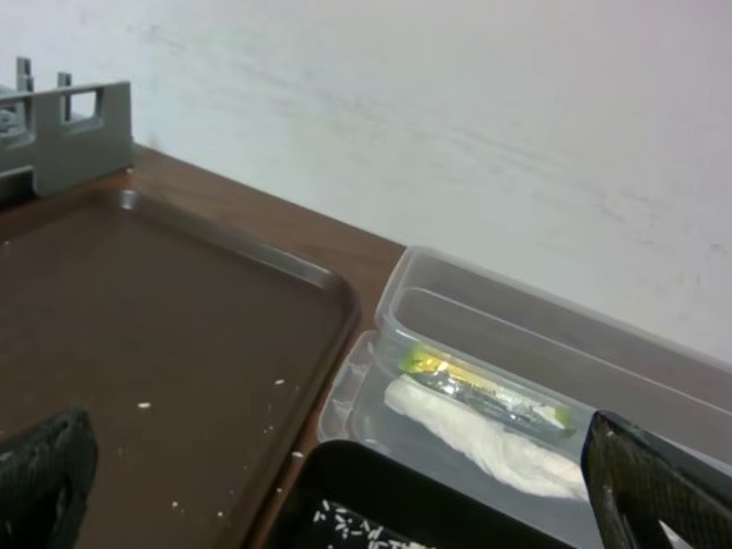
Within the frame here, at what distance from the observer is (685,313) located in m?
0.58

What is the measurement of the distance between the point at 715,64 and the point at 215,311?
1.684 feet

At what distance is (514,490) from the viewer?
0.32 meters

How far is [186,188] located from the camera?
0.57 m

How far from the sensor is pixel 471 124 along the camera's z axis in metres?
0.55

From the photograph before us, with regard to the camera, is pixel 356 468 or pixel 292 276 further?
pixel 292 276

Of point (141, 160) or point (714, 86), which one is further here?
point (141, 160)

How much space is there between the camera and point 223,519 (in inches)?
9.90

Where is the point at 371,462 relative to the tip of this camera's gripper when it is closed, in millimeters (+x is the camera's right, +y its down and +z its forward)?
(9, 67, 174)

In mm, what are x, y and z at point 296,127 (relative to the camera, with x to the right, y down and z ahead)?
(-84, -178, 591)

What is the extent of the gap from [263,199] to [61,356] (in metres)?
0.35

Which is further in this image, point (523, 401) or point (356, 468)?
point (523, 401)

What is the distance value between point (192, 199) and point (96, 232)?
0.454 feet

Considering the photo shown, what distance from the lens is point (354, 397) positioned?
35.4 cm

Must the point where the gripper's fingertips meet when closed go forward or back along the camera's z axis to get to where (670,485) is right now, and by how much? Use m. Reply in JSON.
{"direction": "back", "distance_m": 0.020}

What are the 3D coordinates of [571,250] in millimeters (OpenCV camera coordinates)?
(233, -27, 581)

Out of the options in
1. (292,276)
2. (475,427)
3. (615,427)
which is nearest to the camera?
(615,427)

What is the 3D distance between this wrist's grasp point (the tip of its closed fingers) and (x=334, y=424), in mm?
244

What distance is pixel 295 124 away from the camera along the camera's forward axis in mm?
590

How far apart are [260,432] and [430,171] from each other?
37.7cm

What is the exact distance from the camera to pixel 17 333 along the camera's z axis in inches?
12.14

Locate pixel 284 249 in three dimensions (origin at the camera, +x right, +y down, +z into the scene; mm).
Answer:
(-87, -27, 518)

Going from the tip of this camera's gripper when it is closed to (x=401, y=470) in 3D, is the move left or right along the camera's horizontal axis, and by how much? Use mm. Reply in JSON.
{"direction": "right", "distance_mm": 26}

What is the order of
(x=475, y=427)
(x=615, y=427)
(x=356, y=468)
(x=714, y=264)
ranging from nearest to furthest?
(x=615, y=427)
(x=356, y=468)
(x=475, y=427)
(x=714, y=264)

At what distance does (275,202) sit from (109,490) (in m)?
0.42

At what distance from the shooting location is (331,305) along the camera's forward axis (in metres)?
0.46

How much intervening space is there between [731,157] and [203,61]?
57.9 centimetres
